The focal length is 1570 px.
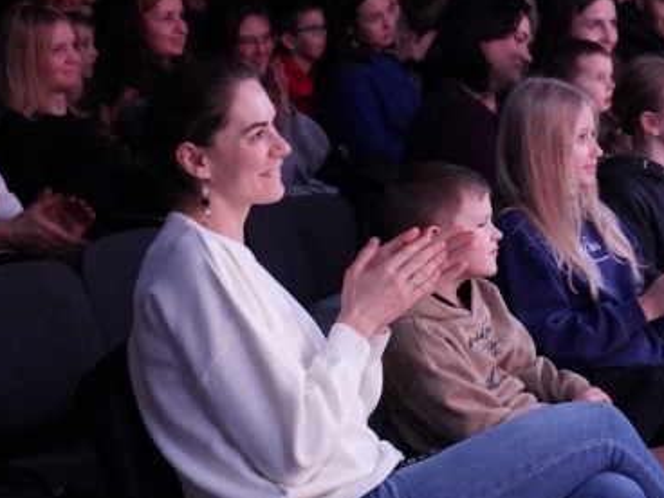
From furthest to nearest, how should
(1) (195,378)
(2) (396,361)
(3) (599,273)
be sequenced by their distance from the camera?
(3) (599,273), (2) (396,361), (1) (195,378)

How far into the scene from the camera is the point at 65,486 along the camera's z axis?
2.88m

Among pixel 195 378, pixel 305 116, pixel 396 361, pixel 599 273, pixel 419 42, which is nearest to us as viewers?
pixel 195 378

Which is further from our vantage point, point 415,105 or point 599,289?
point 415,105

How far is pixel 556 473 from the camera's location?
2373 millimetres

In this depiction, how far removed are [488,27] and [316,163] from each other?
1006mm

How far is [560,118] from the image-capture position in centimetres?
322

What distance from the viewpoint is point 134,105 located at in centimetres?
417

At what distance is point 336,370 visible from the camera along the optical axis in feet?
7.28

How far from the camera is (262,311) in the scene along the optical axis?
2270 mm

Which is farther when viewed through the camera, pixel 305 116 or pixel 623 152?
pixel 305 116

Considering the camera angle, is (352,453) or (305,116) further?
(305,116)

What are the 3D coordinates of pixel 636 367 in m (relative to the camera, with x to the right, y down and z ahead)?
(0.61, 0.24, 3.14)

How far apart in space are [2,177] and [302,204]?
83 cm

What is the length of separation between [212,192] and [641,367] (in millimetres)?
1128

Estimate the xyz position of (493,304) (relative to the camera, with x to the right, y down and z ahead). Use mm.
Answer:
(309, 105, 2993)

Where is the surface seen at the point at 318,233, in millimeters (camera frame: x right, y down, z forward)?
(-32, -37, 3791)

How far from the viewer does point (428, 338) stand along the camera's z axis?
276 cm

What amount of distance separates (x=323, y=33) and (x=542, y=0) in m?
2.67

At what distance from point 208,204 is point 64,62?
1987 millimetres

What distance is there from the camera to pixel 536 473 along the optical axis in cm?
236

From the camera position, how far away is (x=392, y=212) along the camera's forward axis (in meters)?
2.94

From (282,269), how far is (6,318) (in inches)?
30.6
